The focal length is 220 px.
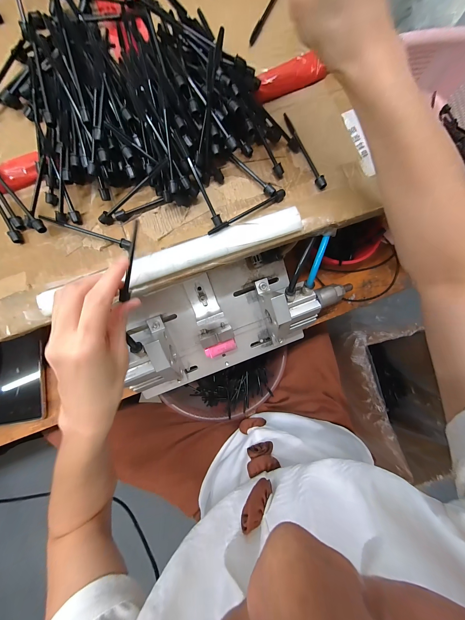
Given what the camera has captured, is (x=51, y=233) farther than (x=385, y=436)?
No

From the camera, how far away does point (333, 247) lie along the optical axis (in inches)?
14.24

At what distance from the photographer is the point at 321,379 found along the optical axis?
493mm

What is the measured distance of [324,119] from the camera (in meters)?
0.263

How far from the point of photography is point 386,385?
946mm

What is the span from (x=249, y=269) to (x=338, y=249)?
0.522 feet

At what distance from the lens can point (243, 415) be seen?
52.3 cm

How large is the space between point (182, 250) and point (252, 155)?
0.469 ft

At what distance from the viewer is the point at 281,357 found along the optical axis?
22.11 inches

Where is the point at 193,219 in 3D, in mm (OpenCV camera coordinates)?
(-45, -104, 251)

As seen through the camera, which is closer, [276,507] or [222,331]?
[276,507]

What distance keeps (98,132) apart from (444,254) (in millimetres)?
341

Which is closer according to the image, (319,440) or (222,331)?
(222,331)

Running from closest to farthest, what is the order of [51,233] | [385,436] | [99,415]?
[99,415] → [51,233] → [385,436]

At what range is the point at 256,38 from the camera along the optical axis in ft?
0.816

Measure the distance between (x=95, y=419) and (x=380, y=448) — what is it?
2.581 ft

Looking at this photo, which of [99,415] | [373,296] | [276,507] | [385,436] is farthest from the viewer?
[385,436]

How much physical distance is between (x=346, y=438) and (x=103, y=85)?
60.1 cm

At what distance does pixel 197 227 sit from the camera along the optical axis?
9.80 inches

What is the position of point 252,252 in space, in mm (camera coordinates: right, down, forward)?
(24, -68, 254)

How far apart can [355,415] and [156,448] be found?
2.013 ft

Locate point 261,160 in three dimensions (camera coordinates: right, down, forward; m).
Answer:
(0.035, -0.177, 0.258)

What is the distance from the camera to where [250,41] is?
24.7 centimetres
